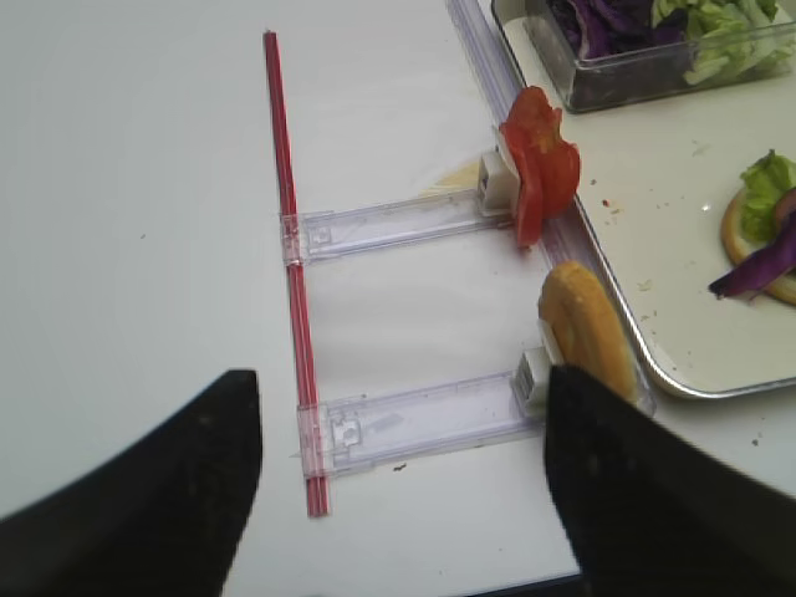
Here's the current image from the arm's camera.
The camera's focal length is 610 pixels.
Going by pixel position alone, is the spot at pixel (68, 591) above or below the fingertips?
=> below
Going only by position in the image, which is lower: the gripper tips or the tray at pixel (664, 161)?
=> the gripper tips
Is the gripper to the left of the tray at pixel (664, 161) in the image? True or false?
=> true
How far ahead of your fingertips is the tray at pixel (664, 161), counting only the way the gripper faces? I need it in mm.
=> 317 millimeters
